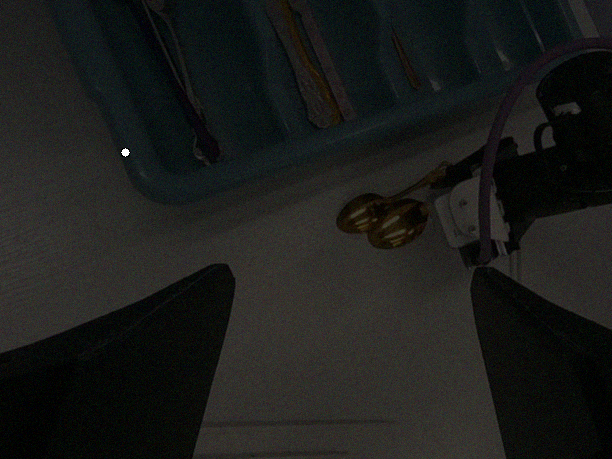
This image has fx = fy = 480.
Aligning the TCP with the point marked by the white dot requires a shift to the left.
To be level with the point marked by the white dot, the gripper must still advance 137 mm.
